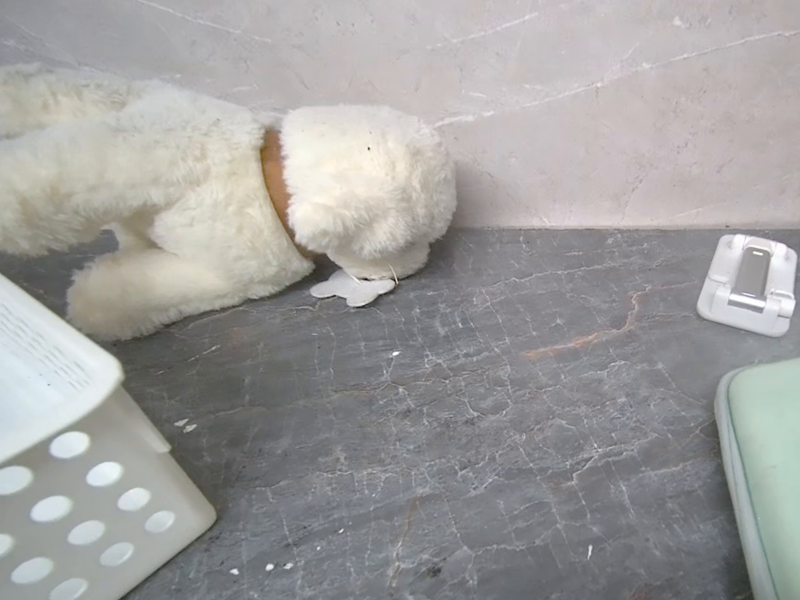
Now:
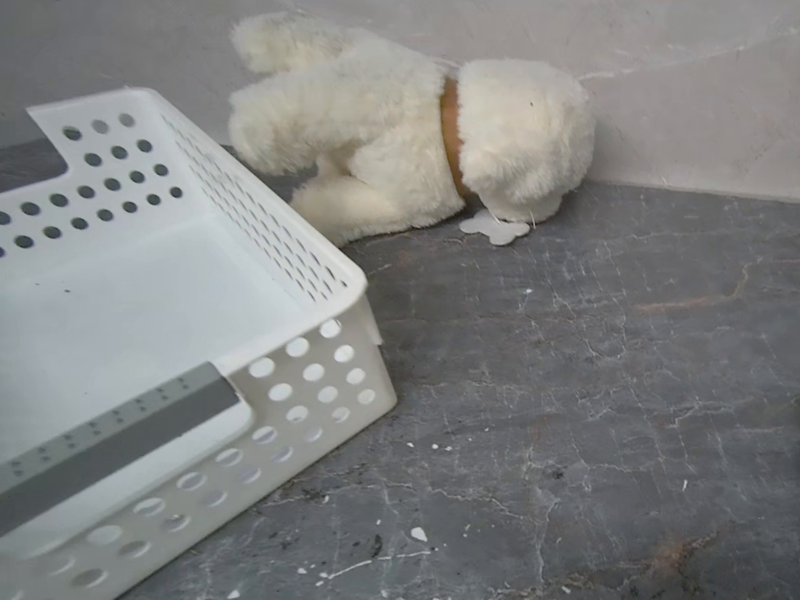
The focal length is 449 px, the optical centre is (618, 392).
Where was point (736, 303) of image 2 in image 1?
[629, 336]
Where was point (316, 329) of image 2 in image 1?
[41, 450]
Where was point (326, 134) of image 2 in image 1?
[104, 201]
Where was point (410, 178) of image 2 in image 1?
[232, 243]
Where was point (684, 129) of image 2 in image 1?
[556, 168]
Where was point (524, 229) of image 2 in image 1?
[388, 286]
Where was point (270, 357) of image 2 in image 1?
out of view
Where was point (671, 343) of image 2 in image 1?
[562, 389]
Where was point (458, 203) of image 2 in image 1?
[303, 266]
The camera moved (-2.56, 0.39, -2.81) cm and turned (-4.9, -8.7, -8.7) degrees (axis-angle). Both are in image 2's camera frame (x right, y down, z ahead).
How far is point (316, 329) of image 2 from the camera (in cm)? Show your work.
Match in image 1: (41, 450)
Lens distortion: small
Corrected for the turn = (41, 450) rotated by (4.9, 8.7, 8.7) degrees = (194, 336)
Disparity in x = 194 − 316 = -122 px
Pixels from centre = 194 − 618 = -424 px
Depth = (focal length × move right − pixels from centre × move ahead) / disparity = (449 × (-2.56) − (-424) × (-2.81)) / (-122) = (-1149.44 − 1191.44) / (-122) = -2340.88 / (-122) = 19.2 cm
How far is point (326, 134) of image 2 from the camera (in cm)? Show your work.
Match in image 1: (104, 201)
Lens distortion: small, but non-square pixels can throw off triangulation
Depth ≈ 28.9 cm
